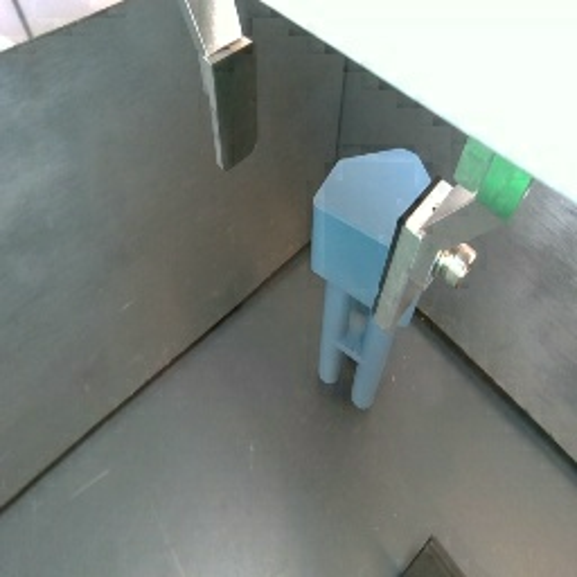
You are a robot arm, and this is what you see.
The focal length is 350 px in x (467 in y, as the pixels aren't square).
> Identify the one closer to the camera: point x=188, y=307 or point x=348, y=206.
point x=348, y=206
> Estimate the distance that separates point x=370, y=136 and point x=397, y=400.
19.6 cm
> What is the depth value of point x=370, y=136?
35.5 cm
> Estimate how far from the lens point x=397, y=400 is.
29.2 cm
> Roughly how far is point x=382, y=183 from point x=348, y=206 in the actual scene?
2.4 cm
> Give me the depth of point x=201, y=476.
26.9 cm
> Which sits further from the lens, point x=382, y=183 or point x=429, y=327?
point x=429, y=327
